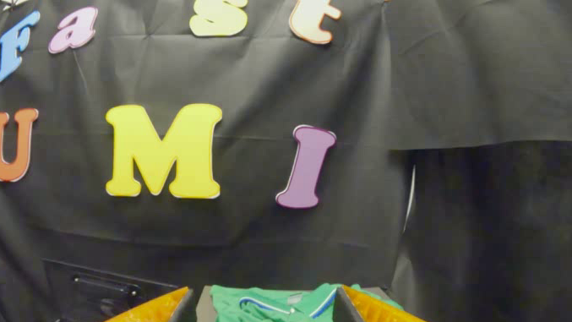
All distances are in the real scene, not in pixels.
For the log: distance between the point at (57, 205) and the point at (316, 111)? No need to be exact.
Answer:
956 millimetres
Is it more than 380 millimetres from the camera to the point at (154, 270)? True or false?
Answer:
True
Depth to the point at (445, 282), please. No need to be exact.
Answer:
576 millimetres
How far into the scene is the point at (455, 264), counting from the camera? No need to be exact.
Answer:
564 millimetres
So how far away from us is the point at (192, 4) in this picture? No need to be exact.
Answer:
765 millimetres
